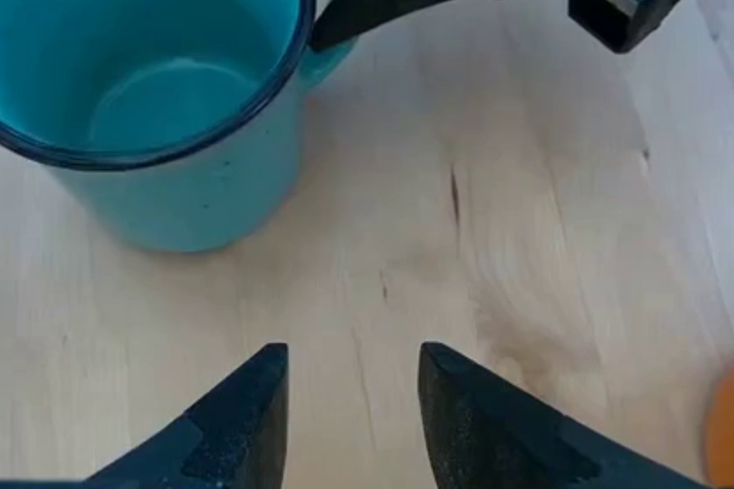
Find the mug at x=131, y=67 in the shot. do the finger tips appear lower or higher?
lower

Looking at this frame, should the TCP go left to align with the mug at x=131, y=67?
yes

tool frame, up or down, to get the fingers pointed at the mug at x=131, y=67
up

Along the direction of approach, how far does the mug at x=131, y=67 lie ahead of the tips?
about 16.4 cm

